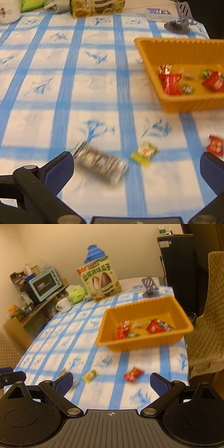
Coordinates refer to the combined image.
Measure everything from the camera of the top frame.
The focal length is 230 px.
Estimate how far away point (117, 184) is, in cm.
33.2
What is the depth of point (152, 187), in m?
0.34
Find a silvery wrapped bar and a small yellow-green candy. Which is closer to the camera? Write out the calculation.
Silvery wrapped bar: at (100, 163), depth ≈ 33.1 cm
Small yellow-green candy: at (144, 152), depth ≈ 37.1 cm
Compare the depths: 33.1 < 37.1
Closer: silvery wrapped bar
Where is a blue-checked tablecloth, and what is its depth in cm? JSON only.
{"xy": [26, 95], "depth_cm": 44.3}
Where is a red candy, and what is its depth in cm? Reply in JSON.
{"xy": [215, 143], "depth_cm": 39.4}
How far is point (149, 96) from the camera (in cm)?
48.5
